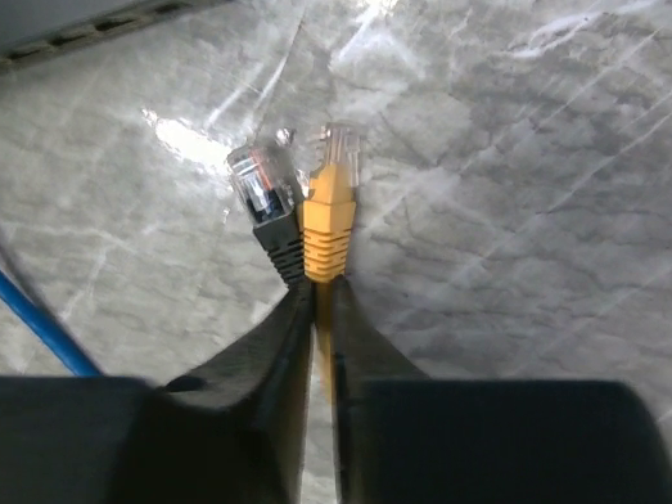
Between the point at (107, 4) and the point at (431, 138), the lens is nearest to the point at (107, 4).
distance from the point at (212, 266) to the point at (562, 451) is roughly 141 mm
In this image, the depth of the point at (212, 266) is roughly 162 mm.
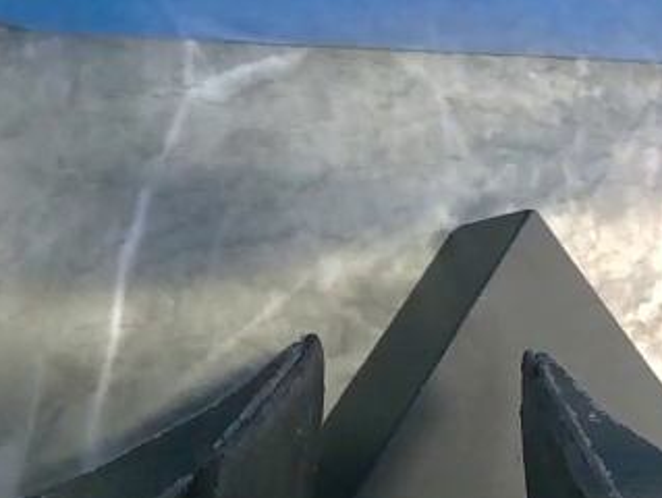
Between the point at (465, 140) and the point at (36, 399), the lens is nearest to the point at (36, 399).
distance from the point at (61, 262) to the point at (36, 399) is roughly 23 mm
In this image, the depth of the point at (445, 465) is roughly 149 mm.
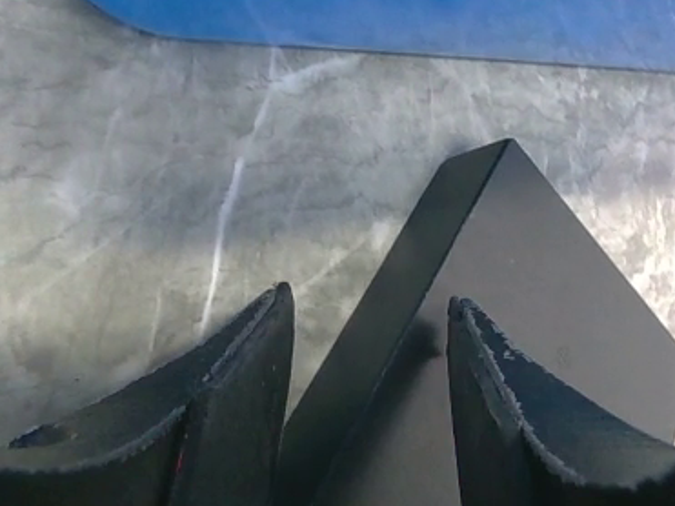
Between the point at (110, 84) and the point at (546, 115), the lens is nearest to the point at (110, 84).
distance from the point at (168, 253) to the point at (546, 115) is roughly 138 mm
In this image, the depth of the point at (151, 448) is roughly 72 mm.
